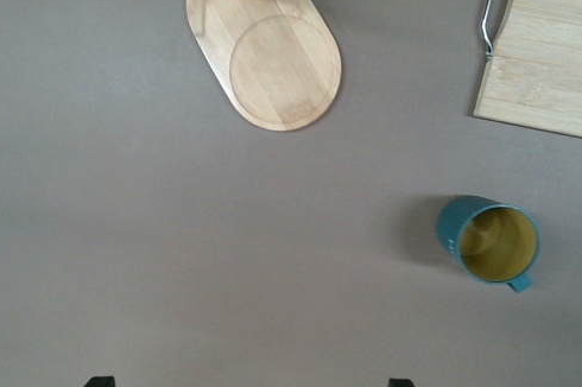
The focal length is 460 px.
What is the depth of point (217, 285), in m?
0.598
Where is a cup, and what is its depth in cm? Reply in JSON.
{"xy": [492, 236], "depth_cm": 53.0}
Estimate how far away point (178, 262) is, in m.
0.597
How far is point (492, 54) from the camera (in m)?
0.500
